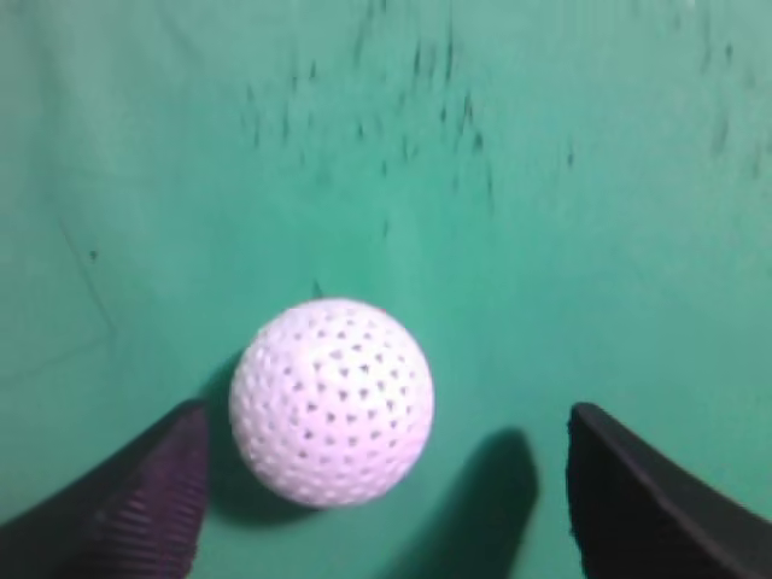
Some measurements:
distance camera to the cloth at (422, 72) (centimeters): 13.8
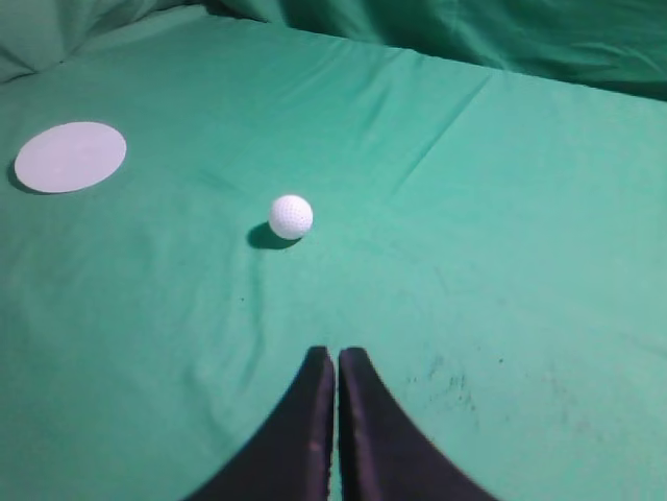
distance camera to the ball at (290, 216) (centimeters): 44.0
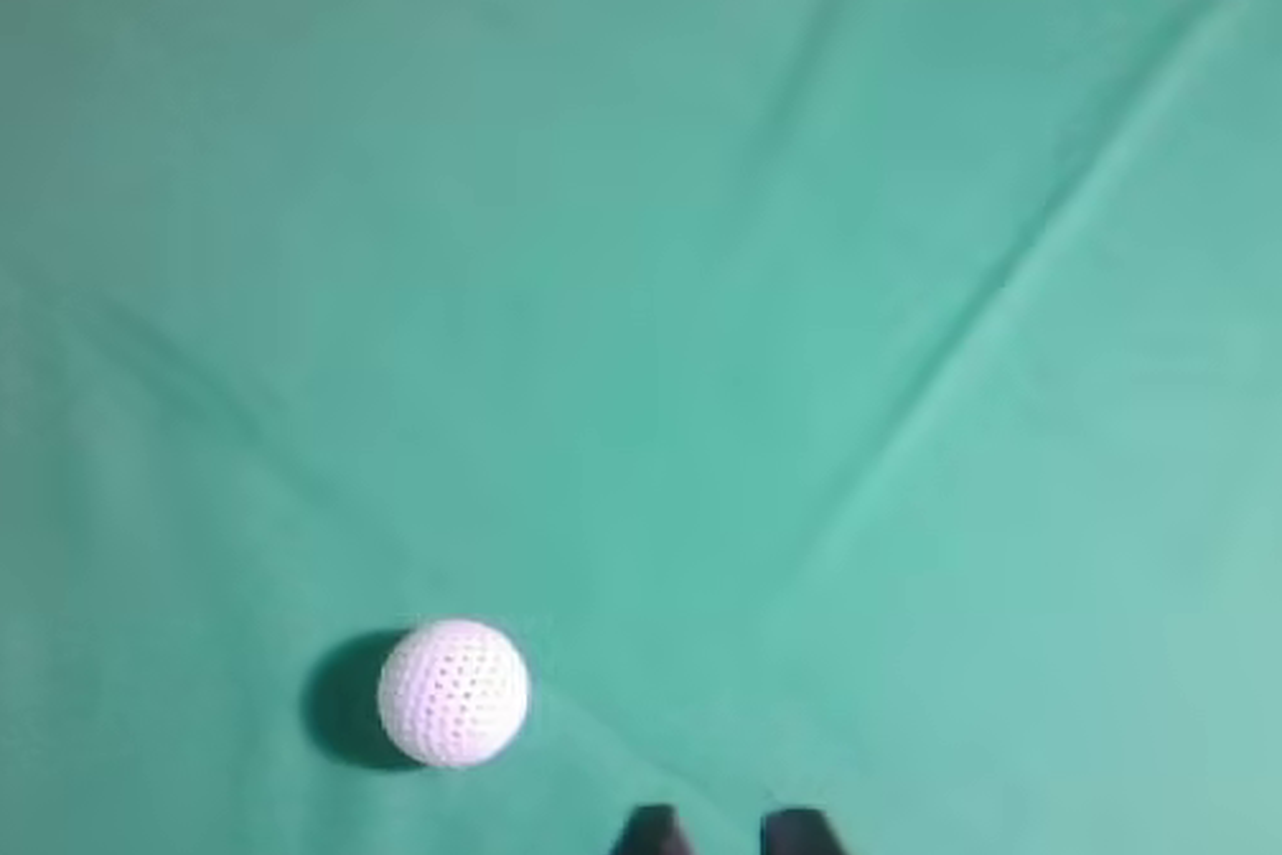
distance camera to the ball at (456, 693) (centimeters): 31.8
